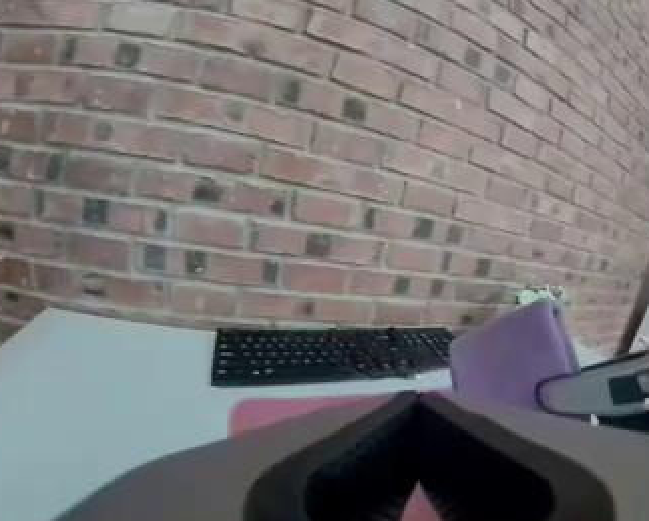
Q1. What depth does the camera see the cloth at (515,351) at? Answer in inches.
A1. It's about 8.0 in away.

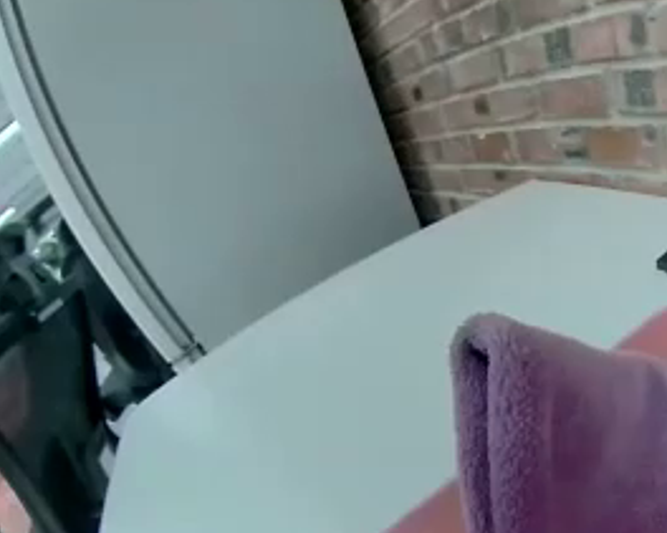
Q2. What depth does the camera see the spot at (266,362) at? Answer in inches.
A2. It's about 14.5 in away.

